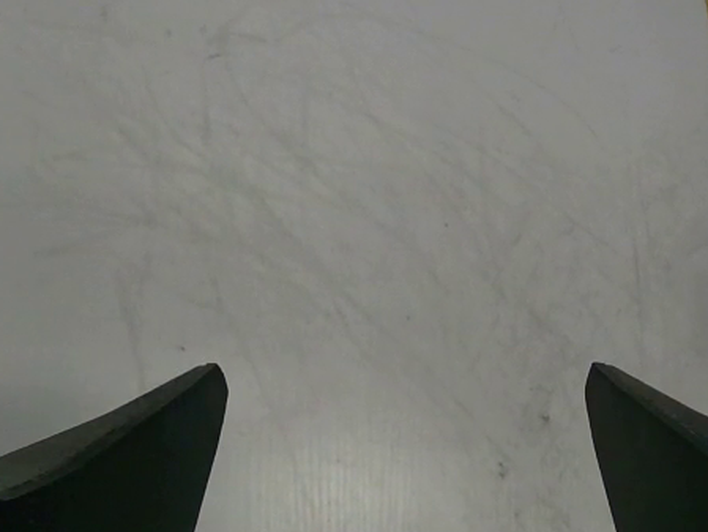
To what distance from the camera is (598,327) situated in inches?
17.26

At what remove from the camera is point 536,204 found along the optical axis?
45.0cm

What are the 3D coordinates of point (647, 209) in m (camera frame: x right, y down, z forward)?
(0.240, -0.047, 0.490)

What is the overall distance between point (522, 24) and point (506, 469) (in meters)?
0.345

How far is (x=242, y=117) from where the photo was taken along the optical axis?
38.9cm

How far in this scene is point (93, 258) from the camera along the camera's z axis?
337mm

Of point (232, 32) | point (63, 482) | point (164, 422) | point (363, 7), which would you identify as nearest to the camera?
point (63, 482)

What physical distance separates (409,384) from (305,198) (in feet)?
0.429

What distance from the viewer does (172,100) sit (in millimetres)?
377

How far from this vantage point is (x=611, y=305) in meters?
0.448

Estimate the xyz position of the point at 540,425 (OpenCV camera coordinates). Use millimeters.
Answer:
(124, 106, 398)

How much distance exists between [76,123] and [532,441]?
0.331 m

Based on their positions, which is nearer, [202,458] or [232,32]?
[202,458]

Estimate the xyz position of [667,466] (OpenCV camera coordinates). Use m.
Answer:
(0.053, 0.034, 0.097)

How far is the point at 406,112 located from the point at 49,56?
21.5 cm

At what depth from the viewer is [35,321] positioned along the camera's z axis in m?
0.319

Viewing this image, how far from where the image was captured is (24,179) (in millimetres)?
338

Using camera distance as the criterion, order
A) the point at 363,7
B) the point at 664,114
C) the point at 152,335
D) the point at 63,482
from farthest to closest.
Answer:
the point at 664,114, the point at 363,7, the point at 152,335, the point at 63,482

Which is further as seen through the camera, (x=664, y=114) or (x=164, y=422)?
(x=664, y=114)

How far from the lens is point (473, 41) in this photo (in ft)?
1.550

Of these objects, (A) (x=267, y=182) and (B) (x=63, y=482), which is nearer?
(B) (x=63, y=482)

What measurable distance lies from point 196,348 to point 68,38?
0.188 meters

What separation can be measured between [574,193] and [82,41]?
343mm
